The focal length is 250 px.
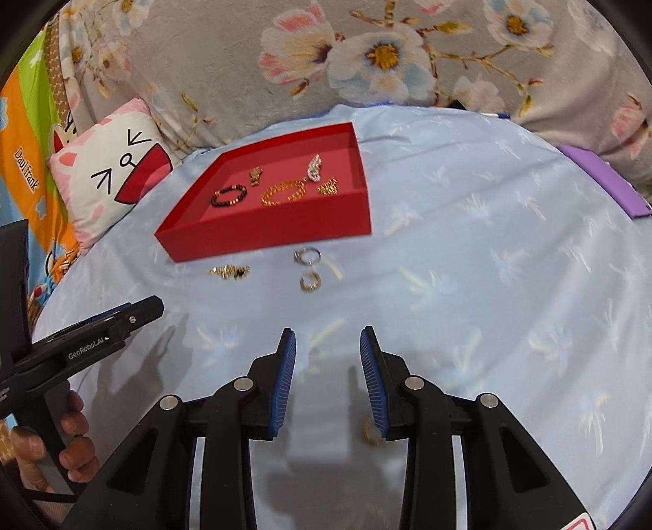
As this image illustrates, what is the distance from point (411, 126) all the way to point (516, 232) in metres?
0.276

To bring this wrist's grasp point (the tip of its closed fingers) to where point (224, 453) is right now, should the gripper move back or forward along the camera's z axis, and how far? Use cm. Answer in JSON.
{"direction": "back", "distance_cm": 8.3}

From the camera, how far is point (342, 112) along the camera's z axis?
0.436 metres

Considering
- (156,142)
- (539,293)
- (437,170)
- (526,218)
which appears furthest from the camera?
(156,142)

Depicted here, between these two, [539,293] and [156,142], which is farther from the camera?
[156,142]

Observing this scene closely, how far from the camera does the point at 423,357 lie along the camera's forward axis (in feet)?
0.486

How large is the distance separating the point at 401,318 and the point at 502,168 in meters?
0.303

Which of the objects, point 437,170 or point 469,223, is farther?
point 437,170

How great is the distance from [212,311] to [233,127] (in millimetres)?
545

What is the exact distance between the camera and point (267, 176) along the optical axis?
378 mm

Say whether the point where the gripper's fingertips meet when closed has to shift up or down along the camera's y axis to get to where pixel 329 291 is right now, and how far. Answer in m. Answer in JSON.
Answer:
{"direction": "up", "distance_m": 0.023}

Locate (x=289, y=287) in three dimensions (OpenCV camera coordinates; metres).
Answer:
(-0.033, 0.011, 0.212)

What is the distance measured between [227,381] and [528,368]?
8.28 inches

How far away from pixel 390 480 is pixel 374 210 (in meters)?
0.243

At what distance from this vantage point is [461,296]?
172mm

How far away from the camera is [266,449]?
12.4cm

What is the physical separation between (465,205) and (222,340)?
27.1cm

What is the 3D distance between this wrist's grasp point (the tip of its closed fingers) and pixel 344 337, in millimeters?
44

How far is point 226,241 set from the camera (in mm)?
245

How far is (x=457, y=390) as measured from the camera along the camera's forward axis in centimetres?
12.7

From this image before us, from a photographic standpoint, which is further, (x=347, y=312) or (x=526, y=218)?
(x=526, y=218)

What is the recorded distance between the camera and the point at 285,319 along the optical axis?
0.191 m

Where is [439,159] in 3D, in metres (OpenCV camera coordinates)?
(0.160, -0.164, 0.310)

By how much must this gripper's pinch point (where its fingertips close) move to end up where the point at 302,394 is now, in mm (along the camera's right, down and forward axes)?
(-17, 40, 19)

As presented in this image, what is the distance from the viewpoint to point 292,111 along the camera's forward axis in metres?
0.503

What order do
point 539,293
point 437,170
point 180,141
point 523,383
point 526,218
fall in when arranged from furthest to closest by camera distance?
1. point 180,141
2. point 437,170
3. point 526,218
4. point 539,293
5. point 523,383

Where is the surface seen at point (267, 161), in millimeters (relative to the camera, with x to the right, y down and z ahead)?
(-108, -201, 409)
